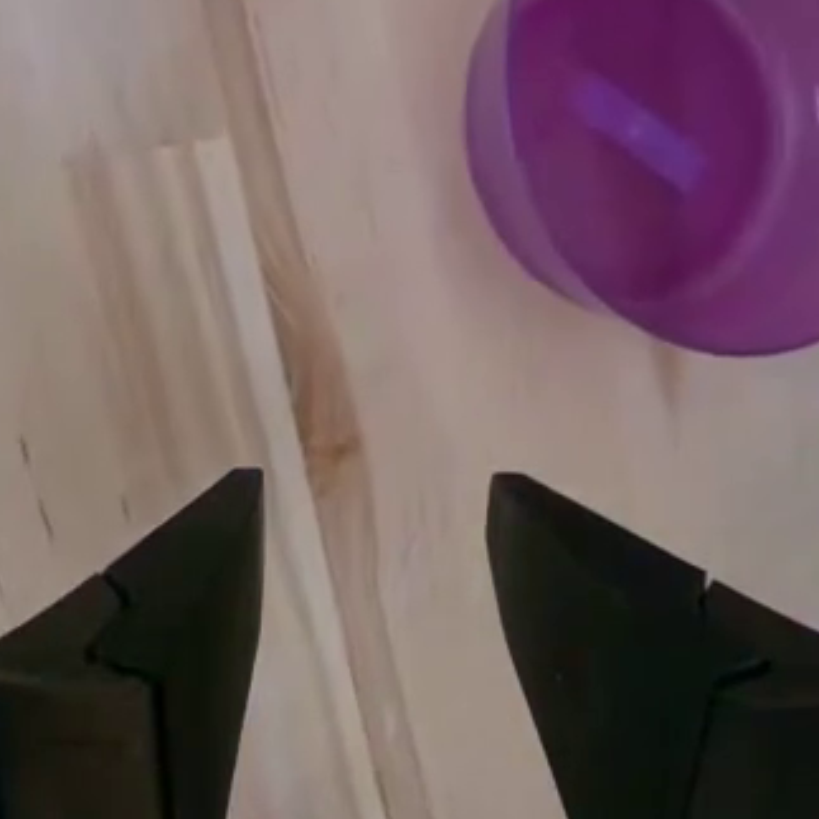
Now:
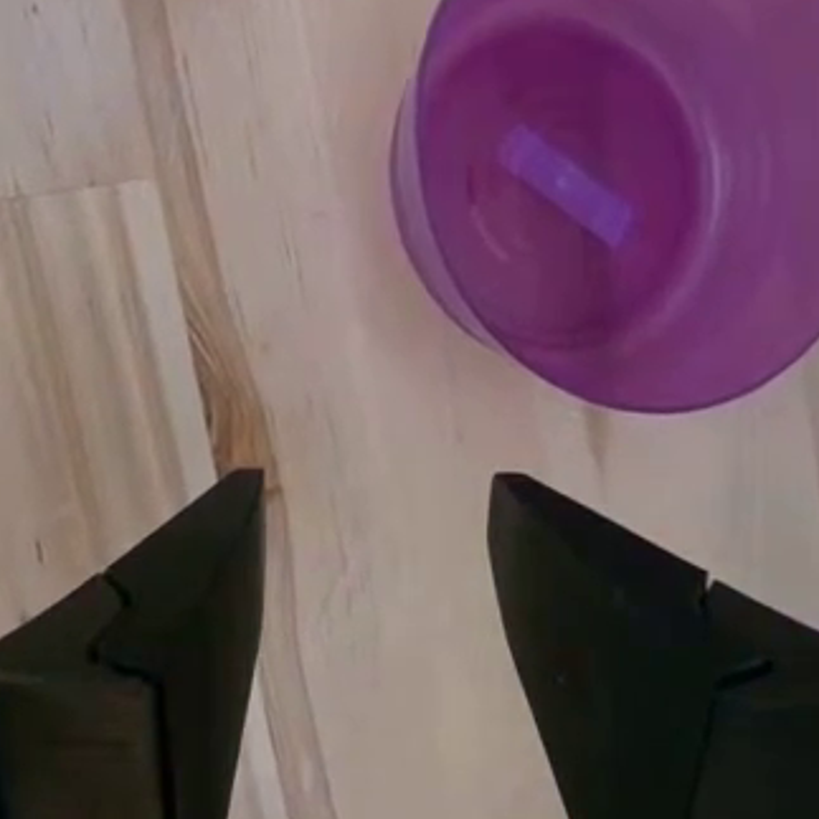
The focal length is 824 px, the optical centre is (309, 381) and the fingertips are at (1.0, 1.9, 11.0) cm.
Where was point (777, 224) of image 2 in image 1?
out of view
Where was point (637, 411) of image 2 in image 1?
[713, 353]
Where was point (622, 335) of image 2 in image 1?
[695, 279]
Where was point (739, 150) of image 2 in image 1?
[811, 95]
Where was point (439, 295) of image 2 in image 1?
[517, 242]
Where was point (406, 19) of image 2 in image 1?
out of view
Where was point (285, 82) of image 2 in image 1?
[357, 34]
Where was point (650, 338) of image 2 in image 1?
[723, 282]
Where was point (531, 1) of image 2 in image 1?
out of view
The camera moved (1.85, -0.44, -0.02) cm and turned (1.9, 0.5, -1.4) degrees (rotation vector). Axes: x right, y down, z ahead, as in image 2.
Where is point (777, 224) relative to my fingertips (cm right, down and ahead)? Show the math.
Same point in image 1: out of view, so can't triangulate
Depth ≈ 21.6 cm
Right of the camera ≈ 12.4 cm
Down from the camera ≈ -4.2 cm
Offset = (right, down, depth) - fingertips = (12.4, -4.2, 21.6) - (1.0, 1.9, 11.0) = (11.4, -6.1, 10.6) cm
Between the fingers? no
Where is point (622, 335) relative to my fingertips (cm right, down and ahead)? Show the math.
Same point in image 1: (695, 279)
Lens distortion: small
With the camera's turn undone = (695, 279) rotated by (-1.9, -0.5, 1.4) degrees = (687, 316)
Parallax in x = 687 - 622 = 65 px
Pixels from centre = 687 - 309 = 378 px
Depth = (focal length × move right - pixels from centre × move ahead) / parallax = (824 × 1.85 - 378 × (-0.02)) / 65 = (1524.4 - (-7.56)) / 65 = 1531.96 / 65 = 23.6 cm
Right of the camera = (x - centre x) × depth / focal length = (622 - 309) × 23.6 / 824 = 9.0 cm
Down from the camera = (y - centre y) × depth / focal length = (335 - 381) × 23.6 / 824 = -1.3 cm
Offset = (right, down, depth) - fingertips = (9.0, -1.3, 23.6) - (1.0, 1.9, 11.0) = (8.0, -3.2, 12.6) cm
Between the fingers? no
